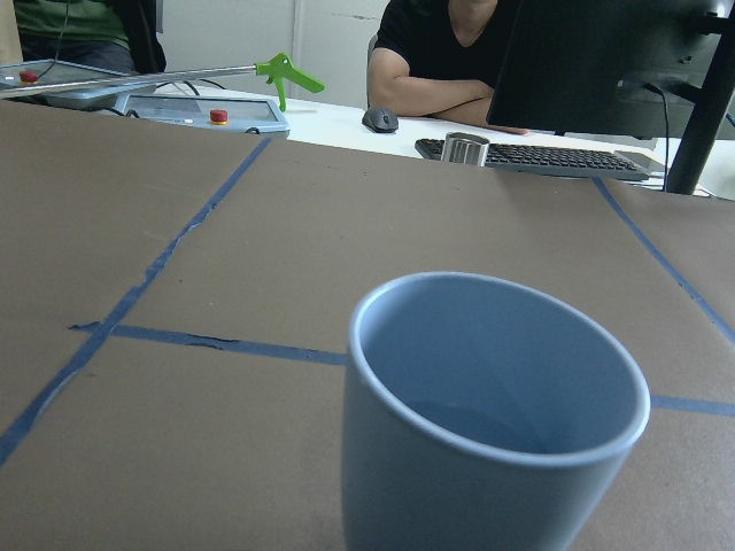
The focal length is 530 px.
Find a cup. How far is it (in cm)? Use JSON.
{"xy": [496, 408], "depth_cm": 18.4}
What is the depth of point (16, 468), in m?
0.211
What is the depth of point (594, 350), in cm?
15.6
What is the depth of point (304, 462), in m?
0.233
